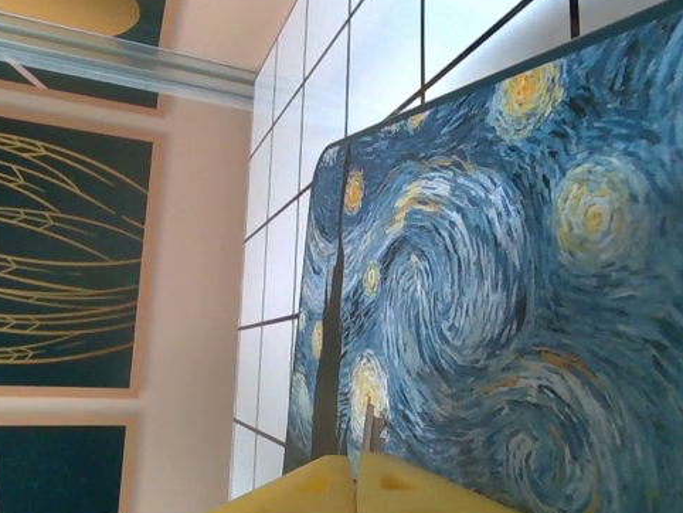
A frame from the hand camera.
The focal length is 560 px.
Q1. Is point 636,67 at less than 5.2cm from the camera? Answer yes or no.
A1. no

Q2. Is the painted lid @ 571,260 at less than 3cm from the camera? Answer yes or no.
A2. no

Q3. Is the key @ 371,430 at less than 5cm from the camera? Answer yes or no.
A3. no

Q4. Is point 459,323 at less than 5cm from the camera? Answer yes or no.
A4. no

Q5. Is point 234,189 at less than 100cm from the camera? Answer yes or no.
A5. yes

